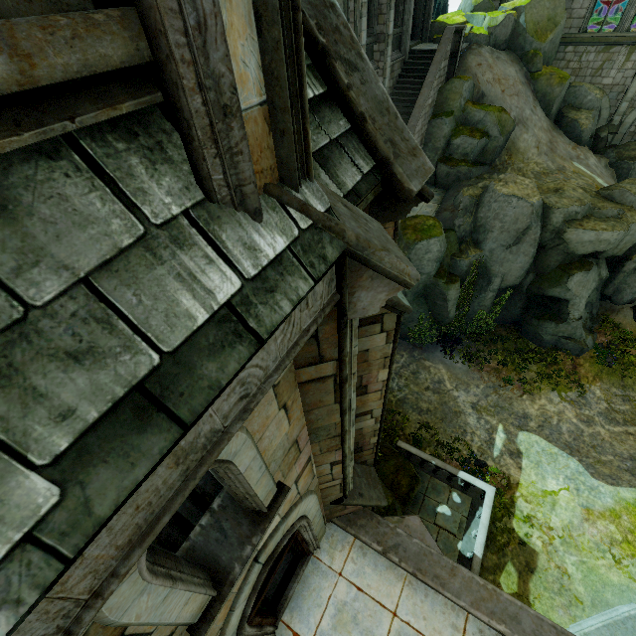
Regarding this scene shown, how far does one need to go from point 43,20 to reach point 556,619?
1690 cm

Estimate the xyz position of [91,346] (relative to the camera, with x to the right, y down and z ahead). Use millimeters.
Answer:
(-816, 102, 1148)

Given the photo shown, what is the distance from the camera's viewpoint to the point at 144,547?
1442mm

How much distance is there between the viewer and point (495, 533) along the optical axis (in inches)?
478

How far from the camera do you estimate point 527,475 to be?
45.2 ft

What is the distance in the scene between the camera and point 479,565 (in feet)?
33.3

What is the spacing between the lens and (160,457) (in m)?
1.23

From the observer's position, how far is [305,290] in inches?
72.2

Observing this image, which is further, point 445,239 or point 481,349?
point 481,349

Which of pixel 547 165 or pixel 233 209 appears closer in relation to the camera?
pixel 233 209

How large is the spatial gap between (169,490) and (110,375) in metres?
0.72

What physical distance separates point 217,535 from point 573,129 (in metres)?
27.5

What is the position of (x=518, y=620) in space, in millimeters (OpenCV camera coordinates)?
(4007, 6055, 6363)

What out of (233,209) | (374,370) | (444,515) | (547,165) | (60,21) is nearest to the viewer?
(60,21)

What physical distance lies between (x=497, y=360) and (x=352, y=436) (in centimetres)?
1628

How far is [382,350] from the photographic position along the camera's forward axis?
667cm

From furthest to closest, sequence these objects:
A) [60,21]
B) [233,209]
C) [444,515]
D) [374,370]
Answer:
[444,515]
[374,370]
[233,209]
[60,21]

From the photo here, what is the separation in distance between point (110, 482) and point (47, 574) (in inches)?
10.9

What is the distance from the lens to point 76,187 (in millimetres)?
1198

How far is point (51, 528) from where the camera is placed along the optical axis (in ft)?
3.31

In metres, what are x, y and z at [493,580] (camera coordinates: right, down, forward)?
(6.12, 9.18, 11.10)

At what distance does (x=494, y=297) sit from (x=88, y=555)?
775 inches
